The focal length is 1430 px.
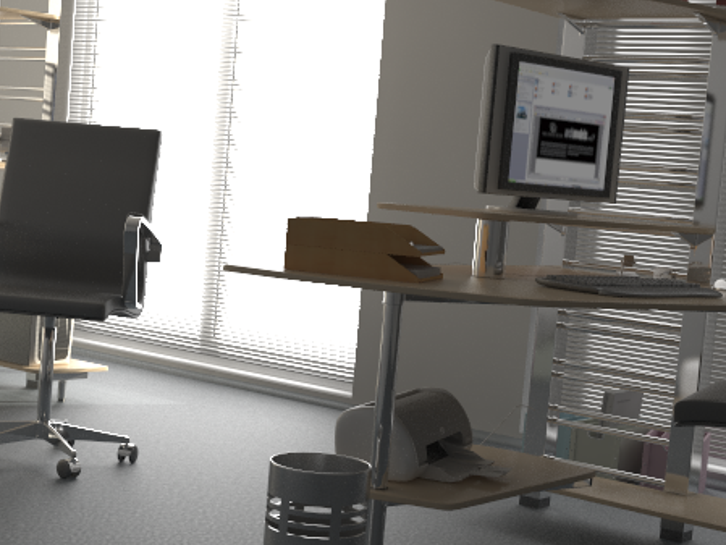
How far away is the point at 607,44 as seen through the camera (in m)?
5.20

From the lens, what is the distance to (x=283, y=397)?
6015mm

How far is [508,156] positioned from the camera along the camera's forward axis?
3.67m

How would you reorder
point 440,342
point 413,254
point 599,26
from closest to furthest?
point 413,254, point 599,26, point 440,342

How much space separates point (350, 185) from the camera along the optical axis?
6.07 m

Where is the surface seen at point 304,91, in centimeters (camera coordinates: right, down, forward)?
(-25, -76, 607)

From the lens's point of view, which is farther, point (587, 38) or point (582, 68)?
point (587, 38)

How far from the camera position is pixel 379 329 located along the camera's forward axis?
5.75 meters

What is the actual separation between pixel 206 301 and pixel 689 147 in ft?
7.80

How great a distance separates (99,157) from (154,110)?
87.5 inches

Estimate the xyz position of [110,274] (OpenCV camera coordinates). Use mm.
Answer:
(-801, 6, 4551)

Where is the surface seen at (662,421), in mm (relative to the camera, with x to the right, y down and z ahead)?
(1059, 528, 5067)

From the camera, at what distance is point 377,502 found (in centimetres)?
309

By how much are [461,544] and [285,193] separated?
277 cm

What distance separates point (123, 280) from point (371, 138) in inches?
78.8

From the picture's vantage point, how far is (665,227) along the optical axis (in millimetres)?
3770

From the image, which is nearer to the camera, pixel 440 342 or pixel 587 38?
pixel 587 38

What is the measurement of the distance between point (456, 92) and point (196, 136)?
146 cm

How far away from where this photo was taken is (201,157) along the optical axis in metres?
6.60

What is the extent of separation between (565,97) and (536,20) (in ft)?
5.22

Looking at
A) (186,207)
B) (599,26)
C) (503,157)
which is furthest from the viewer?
(186,207)

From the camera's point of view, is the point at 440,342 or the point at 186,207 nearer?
the point at 440,342

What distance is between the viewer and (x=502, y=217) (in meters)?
3.45
